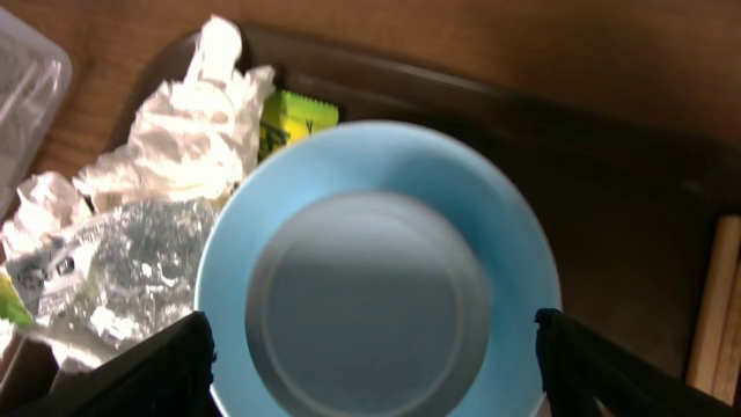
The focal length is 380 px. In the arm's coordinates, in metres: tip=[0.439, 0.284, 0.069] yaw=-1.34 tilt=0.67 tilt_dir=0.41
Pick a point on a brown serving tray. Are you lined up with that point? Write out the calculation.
Brown serving tray: pixel (629, 187)
Spot straight below the gripper: (366, 344)
Error right in the image ~ 0.106 m
Error up in the image ~ 0.058 m
Image right, in the arm's axes = (cos(yaw), sin(yaw)) = (cos(-1.34), sin(-1.34)) = (0.229, -0.973)
Image up, in the arm's axes = (-sin(yaw), cos(yaw)) = (0.973, 0.229)
Move = error right * image right + error up * image up = 0.106 * (0.229, -0.973) + 0.058 * (0.973, 0.229) = (0.081, -0.090) m
Target = tip + move = (0.439, 0.284) + (0.081, -0.090) = (0.520, 0.194) m
Length of the move = sqrt(0.081**2 + (-0.090)**2) = 0.121 m
Lined up (within 0.02 m)? 0.121 >= 0.02, so no
